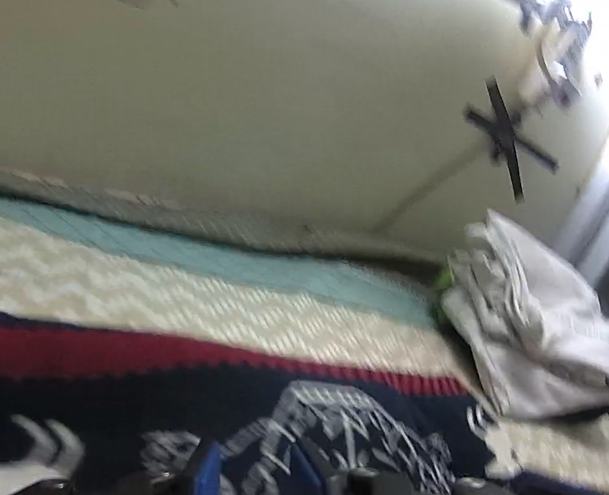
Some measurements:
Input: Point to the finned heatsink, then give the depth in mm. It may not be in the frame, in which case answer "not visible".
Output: not visible
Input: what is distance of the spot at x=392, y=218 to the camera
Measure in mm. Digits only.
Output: 622
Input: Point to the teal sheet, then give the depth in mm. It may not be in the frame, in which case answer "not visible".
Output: x=146, y=243, 410 mm
